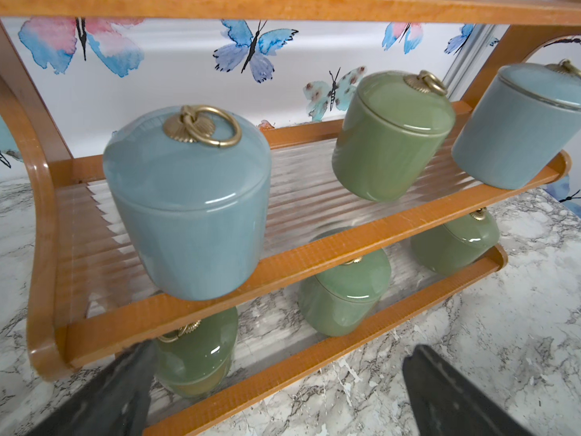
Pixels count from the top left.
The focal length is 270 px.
Left/right offset of the yellow-green canister seen at 196,349 with respect to the end effector? Tell me briefly. Should be 0.060m left.
Left/right offset of the green canister seen at 399,121 with respect to the end effector? Tell me briefly. Should be 0.082m right.
Left/right offset of the blue canister seen at 188,159 with respect to the end effector? Tell me briefly. Should be 0.036m left.
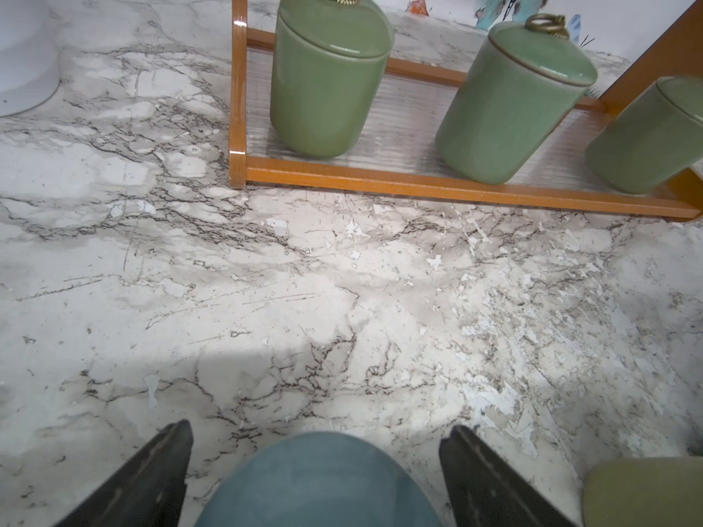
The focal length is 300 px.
Left/right offset of the green canister seen at 334,39 with respect to the end effector? Tell me briefly. Should be 0.011m right.
Left/right offset of the yellow-green canister seen at 633,165 with respect to the end effector? Tell me briefly. Should be 0.297m right.
